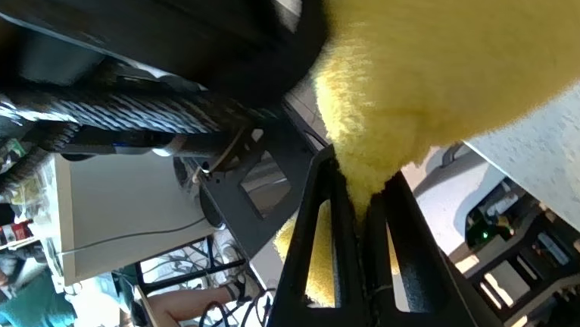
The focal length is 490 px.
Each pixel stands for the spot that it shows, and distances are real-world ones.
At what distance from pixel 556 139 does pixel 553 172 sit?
0.069 ft

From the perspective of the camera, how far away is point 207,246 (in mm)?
2476

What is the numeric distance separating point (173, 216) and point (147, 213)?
3.98 inches

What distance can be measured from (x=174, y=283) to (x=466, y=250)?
1.527 meters

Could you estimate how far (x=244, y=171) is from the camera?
1.817 feet

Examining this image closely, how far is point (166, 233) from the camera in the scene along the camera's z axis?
1.805m

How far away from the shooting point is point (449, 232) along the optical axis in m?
1.142

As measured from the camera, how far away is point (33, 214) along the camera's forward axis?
157.6 cm

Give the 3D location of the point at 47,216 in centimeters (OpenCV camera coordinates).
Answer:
(-74.4, 16.4, 151.4)

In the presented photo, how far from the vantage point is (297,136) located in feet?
1.702

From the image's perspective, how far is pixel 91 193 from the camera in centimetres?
177.6

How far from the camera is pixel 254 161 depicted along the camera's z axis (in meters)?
0.548

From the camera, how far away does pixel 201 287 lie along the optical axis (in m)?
2.415

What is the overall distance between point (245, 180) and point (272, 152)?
0.048 m

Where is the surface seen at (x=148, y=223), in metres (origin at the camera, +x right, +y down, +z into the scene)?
(-0.513, 0.219, 1.787)

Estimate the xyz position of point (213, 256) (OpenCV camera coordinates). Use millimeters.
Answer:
(-380, 468, 2448)

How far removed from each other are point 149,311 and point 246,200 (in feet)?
4.802
